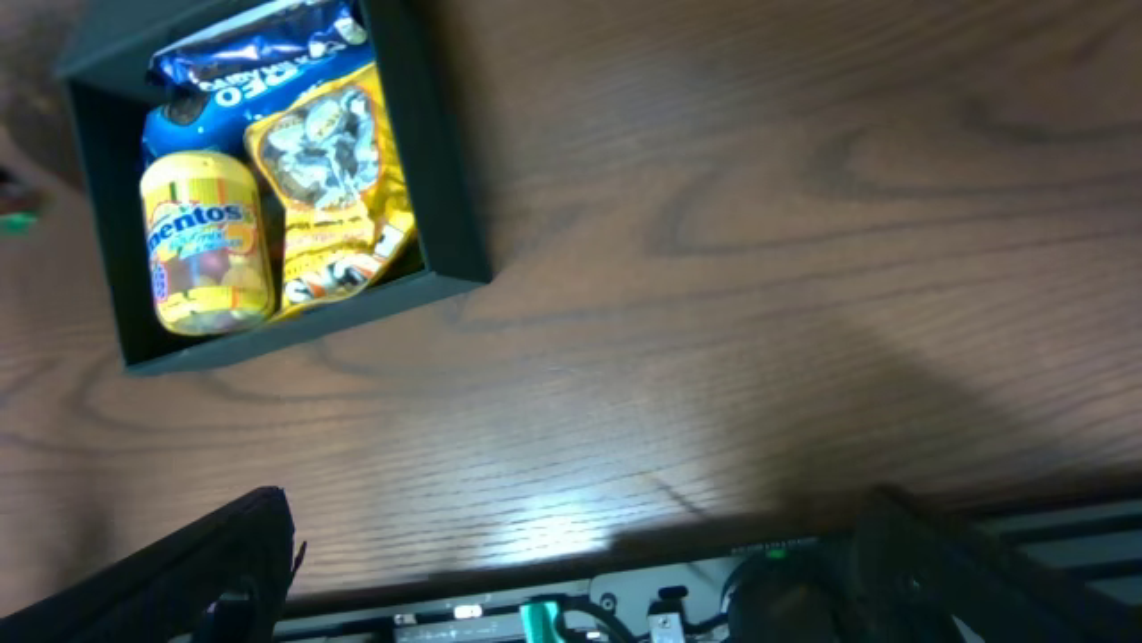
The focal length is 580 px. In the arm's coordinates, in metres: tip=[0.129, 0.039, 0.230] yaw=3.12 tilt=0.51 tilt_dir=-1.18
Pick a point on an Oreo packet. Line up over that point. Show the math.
Oreo packet: at (291, 33)
Going straight down, the gripper lands at: (662, 395)
Offset right in the image: about -0.200 m
Offset up in the image: about 0.205 m
Image right, in the arm's axes = (cos(yaw), sin(yaw)) = (cos(3.12), sin(3.12)) = (-1.000, 0.022)
Image up, in the arm's axes = (-sin(yaw), cos(yaw)) = (-0.022, -1.000)
Move = offset right * image right + offset up * image up = -0.200 * (-1.000, 0.022) + 0.205 * (-0.022, -1.000) = (0.195, -0.209) m
Target = tip + move = (0.129, 0.039) + (0.195, -0.209) = (0.324, -0.170) m
Length of the move = sqrt(0.195^2 + (-0.209)^2) = 0.286 m
Lined up before the move (within 0.02 m)? 0.286 >= 0.02, so no
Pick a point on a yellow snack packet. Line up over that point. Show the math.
Yellow snack packet: at (318, 145)
Going straight down, the gripper lands at: (662, 395)
Offset right in the image: about -0.183 m
Offset up in the image: about 0.139 m
Image right, in the arm's axes = (cos(yaw), sin(yaw)) = (cos(3.12), sin(3.12)) = (-1.000, 0.022)
Image up, in the arm's axes = (-sin(yaw), cos(yaw)) = (-0.022, -1.000)
Move = offset right * image right + offset up * image up = -0.183 * (-1.000, 0.022) + 0.139 * (-0.022, -1.000) = (0.180, -0.143) m
Target = tip + move = (0.129, 0.039) + (0.180, -0.143) = (0.309, -0.104) m
Length of the move = sqrt(0.180^2 + (-0.143)^2) = 0.230 m
Lined up before the move (within 0.02 m)? 0.230 >= 0.02, so no
